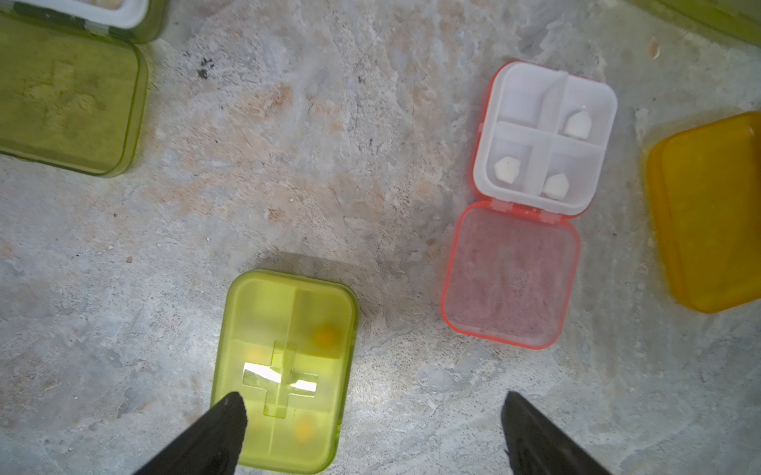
**Which of the open pink pillbox at (543, 135) or the closed yellow-green pillbox at (284, 371) does not have the other one to its left, from the camera's view?**
The closed yellow-green pillbox.

**Were the closed yellow-green pillbox at (284, 371) and the open pink pillbox at (543, 135) swapped, would the camera then see the open pink pillbox at (543, 135) to the right or left of the closed yellow-green pillbox at (284, 371)?**
Left.

